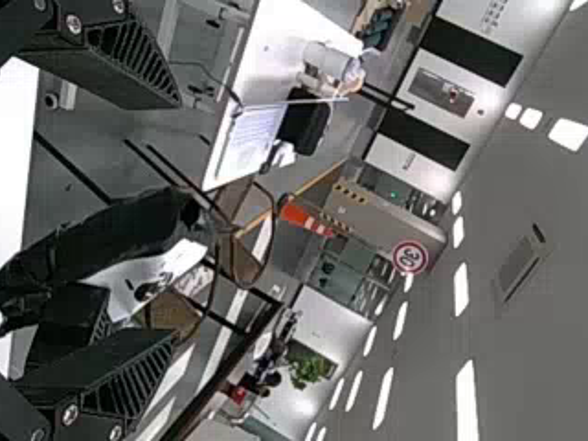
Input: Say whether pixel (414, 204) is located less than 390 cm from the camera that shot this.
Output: no
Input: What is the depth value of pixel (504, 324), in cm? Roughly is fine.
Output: Roughly 360 cm from the viewpoint.
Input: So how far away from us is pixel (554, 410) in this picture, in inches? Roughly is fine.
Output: Roughly 93 in from the viewpoint.
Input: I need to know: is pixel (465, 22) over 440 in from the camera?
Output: no
